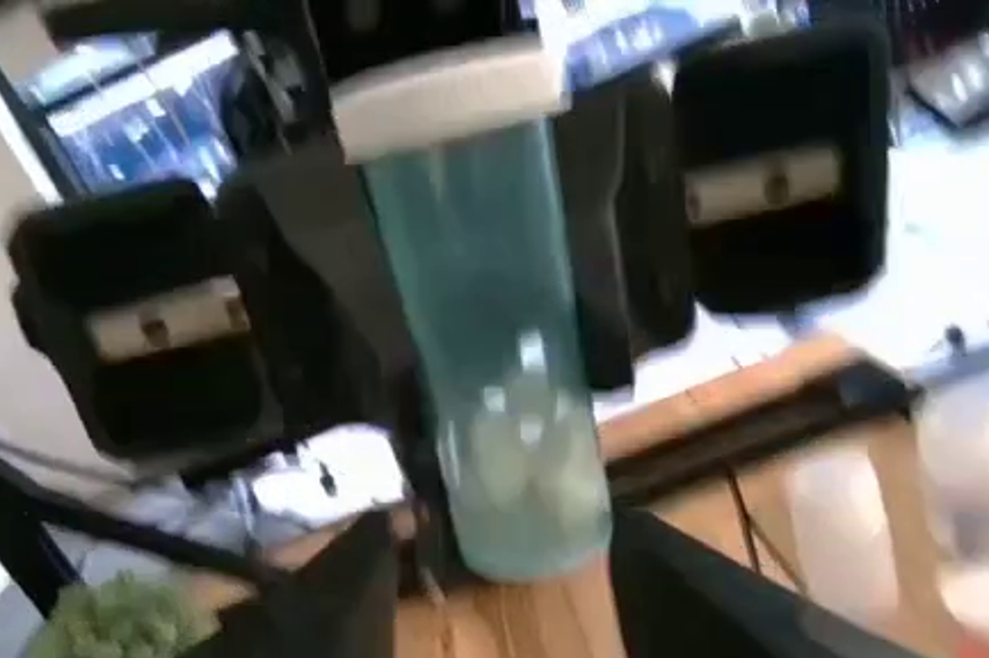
> What about the white cap located at [471, 71], within 35 millimetres of the jaw tips? Answer yes or no.
no
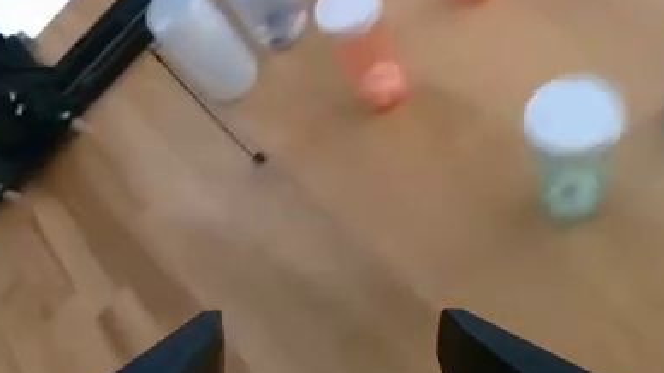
> What about the white cap located at [575, 115], within 70 millimetres of the jaw tips? Answer yes or no.
no
